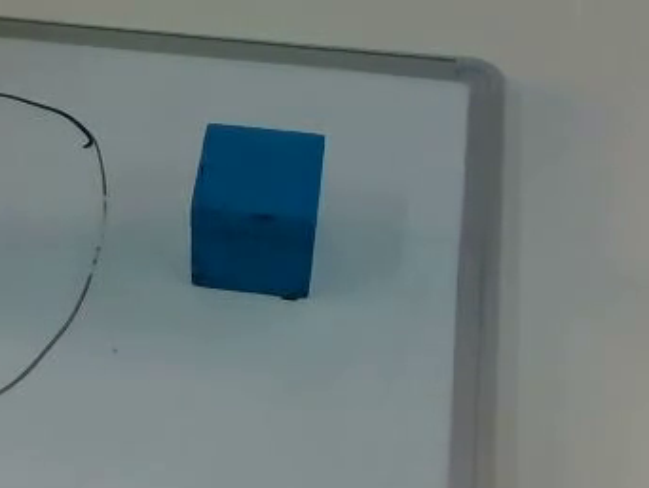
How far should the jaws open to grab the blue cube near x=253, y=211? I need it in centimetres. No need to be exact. 5 centimeters
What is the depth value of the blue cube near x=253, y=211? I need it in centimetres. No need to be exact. 44 centimeters
